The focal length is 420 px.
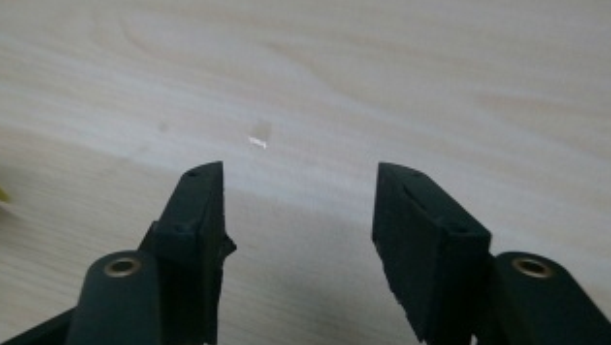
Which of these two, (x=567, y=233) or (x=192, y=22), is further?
(x=192, y=22)

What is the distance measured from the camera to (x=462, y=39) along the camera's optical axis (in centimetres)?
26.5

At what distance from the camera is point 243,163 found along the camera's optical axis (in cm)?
21.6

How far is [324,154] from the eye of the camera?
8.75 inches

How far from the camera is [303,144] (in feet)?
0.73

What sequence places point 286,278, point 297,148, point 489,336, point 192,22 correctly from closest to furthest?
point 489,336 < point 286,278 < point 297,148 < point 192,22

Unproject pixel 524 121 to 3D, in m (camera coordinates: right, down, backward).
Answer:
(0.118, -0.028, -0.241)

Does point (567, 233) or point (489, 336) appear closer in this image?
point (489, 336)

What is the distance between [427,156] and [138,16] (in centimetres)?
19.4

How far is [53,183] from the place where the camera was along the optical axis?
0.660ft

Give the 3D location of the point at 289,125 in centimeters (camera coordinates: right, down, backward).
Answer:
(-0.9, -2.6, -22.8)

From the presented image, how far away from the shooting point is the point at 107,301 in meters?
0.06

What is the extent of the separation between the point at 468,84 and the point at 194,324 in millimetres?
220

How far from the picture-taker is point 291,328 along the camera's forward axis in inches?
7.21

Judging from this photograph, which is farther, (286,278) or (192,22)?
(192,22)

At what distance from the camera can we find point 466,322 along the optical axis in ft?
0.26

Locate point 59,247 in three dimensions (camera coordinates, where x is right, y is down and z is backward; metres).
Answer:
(-0.116, 0.035, -0.187)

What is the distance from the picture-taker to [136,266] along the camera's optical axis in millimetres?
67

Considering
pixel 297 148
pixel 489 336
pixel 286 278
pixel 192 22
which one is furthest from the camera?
pixel 192 22

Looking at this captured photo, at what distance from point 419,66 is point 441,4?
0.183 ft

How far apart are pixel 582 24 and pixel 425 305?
0.27 m

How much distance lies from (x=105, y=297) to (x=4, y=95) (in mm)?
225

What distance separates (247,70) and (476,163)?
0.439 feet
